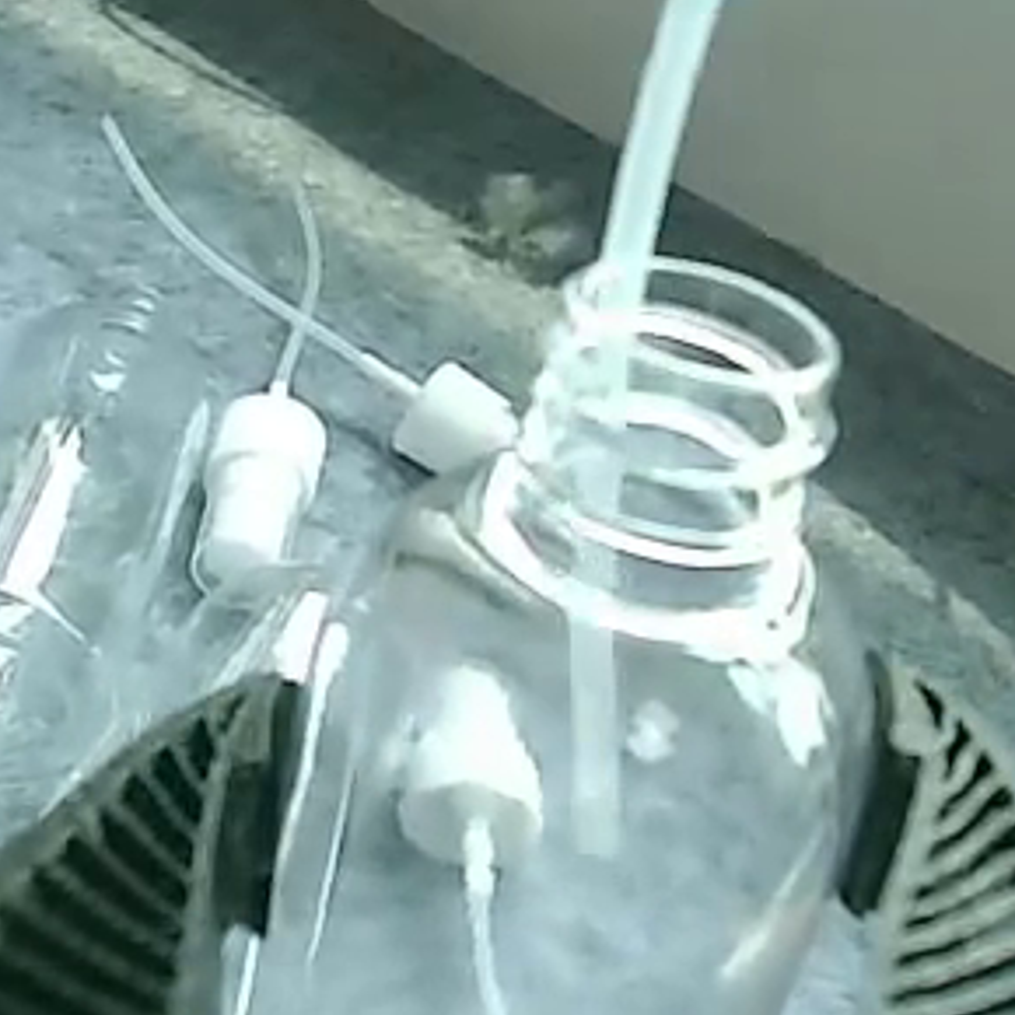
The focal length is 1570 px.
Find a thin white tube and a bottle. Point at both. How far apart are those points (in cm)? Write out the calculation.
Thin white tube: at (264, 299), depth: about 38.6 cm
Bottle: at (575, 775), depth: about 12.2 cm
Difference in the image plane: about 8.8 cm
Depth difference = 38.6 - 12.2 = 26.4 cm
Total distance = sqrt(difference in the image plane^2 + depth difference^2) = sqrt(8.8^2 + 26.4^2) = 27.8 cm
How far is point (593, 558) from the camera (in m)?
0.120
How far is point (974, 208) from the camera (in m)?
0.462
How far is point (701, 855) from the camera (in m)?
0.123
